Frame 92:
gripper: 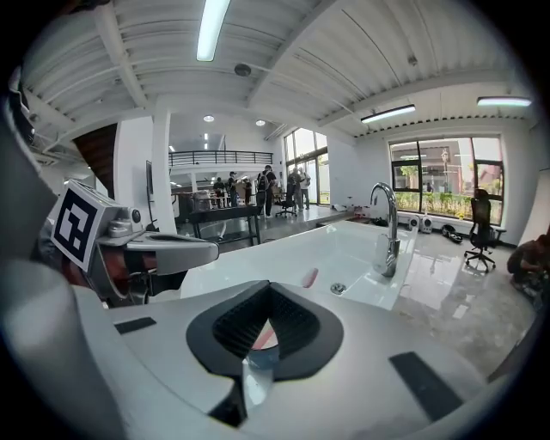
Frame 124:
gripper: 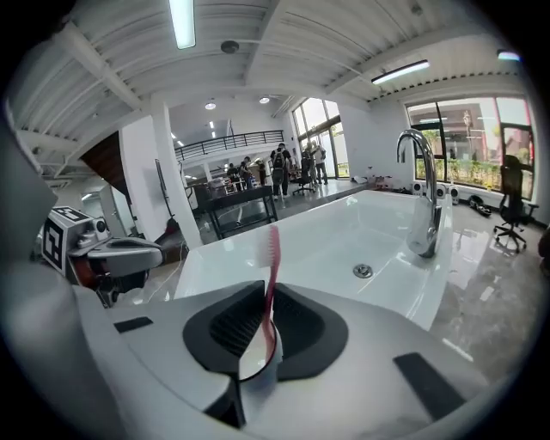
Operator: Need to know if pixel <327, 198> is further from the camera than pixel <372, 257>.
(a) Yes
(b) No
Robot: (a)
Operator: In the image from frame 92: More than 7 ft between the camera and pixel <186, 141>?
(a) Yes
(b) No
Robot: (a)
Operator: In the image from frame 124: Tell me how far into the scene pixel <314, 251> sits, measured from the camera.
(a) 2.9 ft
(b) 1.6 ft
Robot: (b)
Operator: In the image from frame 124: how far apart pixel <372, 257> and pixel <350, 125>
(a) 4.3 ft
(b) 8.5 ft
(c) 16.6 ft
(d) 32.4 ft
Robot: (c)
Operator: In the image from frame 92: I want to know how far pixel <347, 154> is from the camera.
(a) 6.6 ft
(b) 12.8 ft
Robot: (b)
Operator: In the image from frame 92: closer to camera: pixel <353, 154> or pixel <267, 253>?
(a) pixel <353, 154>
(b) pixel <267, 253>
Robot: (b)
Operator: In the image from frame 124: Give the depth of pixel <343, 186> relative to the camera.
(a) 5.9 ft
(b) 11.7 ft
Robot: (b)
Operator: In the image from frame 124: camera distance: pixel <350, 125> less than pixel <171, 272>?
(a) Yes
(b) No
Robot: (b)
